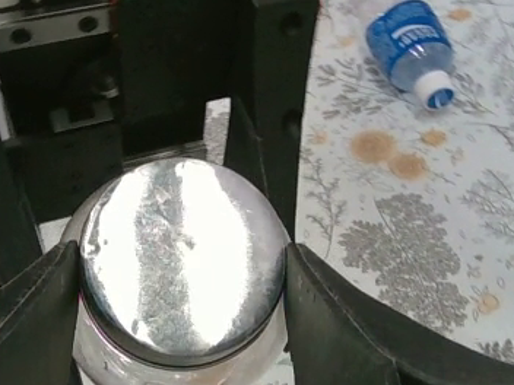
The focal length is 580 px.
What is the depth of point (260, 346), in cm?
14.4
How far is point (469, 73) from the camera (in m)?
0.555
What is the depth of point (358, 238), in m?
0.488
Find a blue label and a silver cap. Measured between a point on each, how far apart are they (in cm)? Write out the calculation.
Blue label: pixel (411, 25), depth ≈ 53.3 cm
Silver cap: pixel (183, 241), depth ≈ 14.3 cm
Gap across the image ≈ 26.3 cm
Depth gap = 53.3 - 14.3 = 39.0 cm
Distance = √(gap across the image² + depth gap²) = √(26.3² + 39.0²) = 47.0 cm
